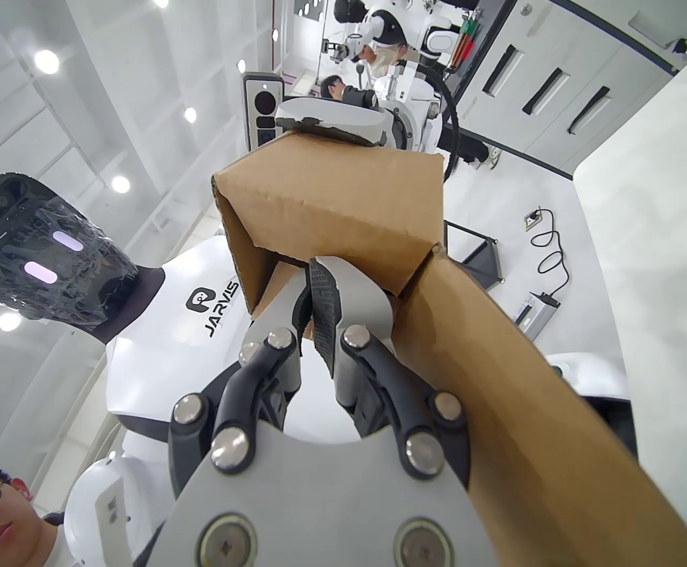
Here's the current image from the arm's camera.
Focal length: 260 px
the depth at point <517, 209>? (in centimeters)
around 171.1 centimeters
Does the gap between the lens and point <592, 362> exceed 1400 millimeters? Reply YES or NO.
NO
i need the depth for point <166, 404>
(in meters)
around 0.279 meters
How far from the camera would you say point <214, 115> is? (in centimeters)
around 457.7 centimeters
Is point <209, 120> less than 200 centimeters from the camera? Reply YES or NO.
NO
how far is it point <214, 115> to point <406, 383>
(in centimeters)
around 585.9 centimeters
